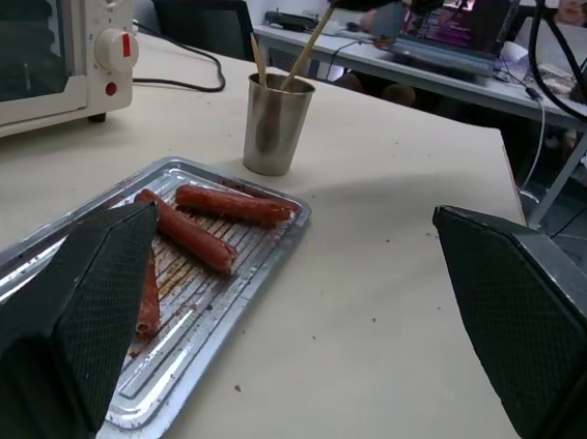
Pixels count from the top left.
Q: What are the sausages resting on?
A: The sausages are resting on a metal tray.
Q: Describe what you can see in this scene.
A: A pale table holds a metal tray with reddish-brown sausages, a metal cup with wooden sticks in it, and part of a white appliance with a knob. Dark gripper fingers show at the left and right edges. Another table with a laptop is in the background.
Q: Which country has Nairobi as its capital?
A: Nairobi is the capital of Kenya.
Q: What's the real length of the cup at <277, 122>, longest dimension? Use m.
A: 0.101 m
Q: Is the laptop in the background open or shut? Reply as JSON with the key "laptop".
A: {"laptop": "open"}
